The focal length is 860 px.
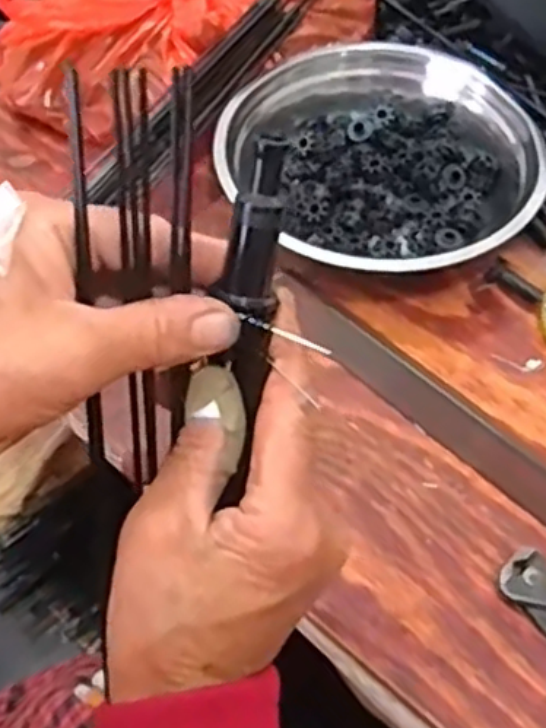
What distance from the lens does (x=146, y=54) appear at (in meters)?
0.65

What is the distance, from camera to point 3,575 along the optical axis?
1264mm

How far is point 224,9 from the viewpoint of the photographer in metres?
0.64

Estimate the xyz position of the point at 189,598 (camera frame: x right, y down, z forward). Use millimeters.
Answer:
(-27, 75, 289)

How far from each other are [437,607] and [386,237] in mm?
254

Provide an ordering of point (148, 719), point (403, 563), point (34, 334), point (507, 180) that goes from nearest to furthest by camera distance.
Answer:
point (34, 334)
point (148, 719)
point (403, 563)
point (507, 180)

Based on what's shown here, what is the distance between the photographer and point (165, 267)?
309 millimetres

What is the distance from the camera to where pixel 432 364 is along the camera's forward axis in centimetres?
54.9

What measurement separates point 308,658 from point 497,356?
0.40m

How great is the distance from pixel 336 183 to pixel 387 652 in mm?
322

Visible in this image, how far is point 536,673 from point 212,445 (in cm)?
24.1

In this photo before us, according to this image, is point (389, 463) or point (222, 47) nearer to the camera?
point (389, 463)

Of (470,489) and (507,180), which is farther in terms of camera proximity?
(507,180)

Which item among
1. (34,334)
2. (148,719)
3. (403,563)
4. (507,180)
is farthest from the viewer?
(507,180)

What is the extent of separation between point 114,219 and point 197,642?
0.14 meters

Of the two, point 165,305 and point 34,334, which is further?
point 165,305

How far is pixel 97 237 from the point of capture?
0.29 metres

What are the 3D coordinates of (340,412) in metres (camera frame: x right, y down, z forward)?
(0.042, 0.028, 0.533)

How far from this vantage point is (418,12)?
2.401 feet

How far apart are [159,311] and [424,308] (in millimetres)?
315

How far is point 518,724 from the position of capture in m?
0.43

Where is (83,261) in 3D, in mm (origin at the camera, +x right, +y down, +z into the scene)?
(-63, -35, 290)

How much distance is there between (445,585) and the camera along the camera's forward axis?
470mm
